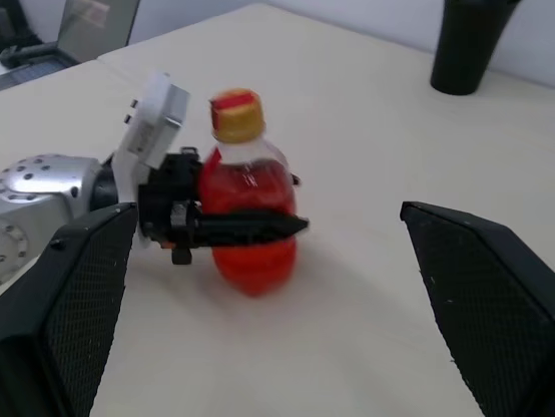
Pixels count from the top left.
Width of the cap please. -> 2.9 centimeters
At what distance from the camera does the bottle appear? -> 24.0 centimeters
